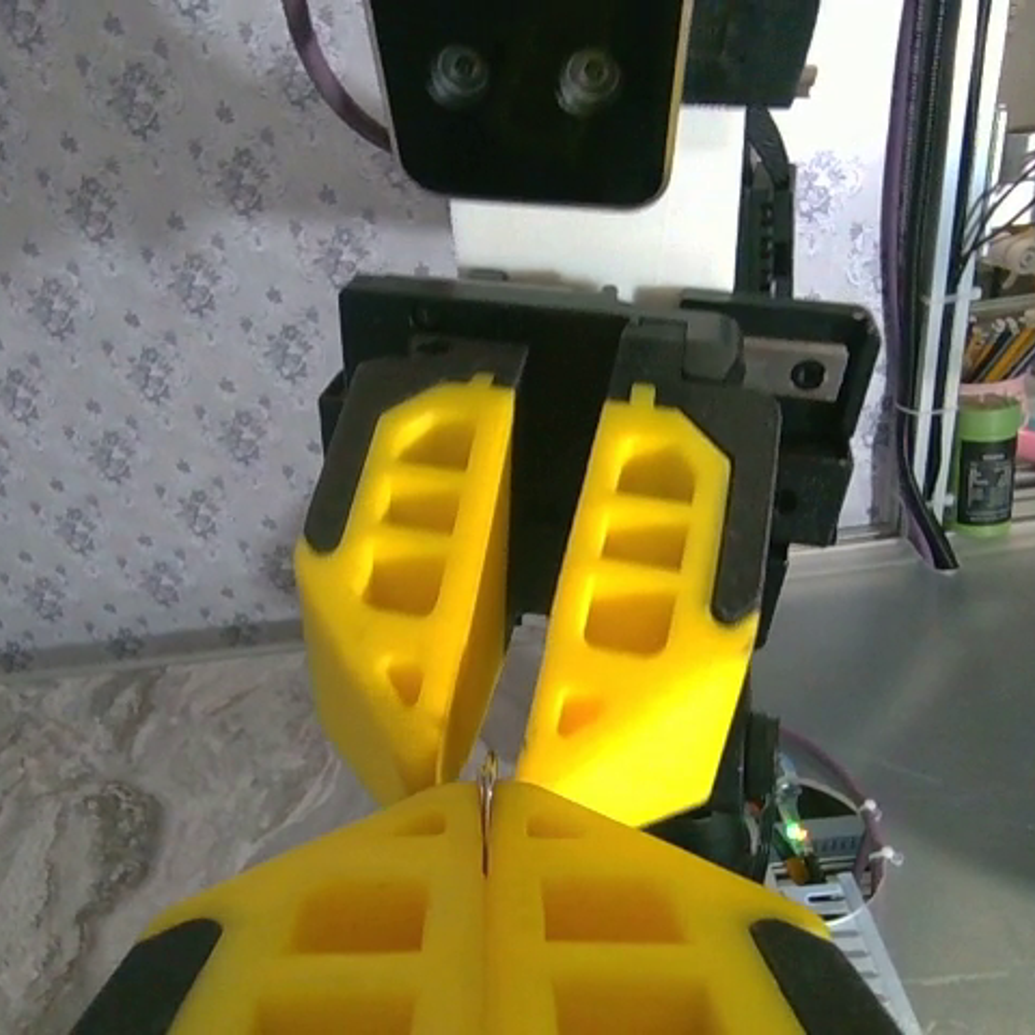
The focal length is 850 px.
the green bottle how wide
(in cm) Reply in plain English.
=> My estimate is 4.3 cm.
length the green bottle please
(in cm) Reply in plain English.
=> About 10.6 cm, I think.
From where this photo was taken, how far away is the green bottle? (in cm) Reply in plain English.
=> That's 65.8 cm.
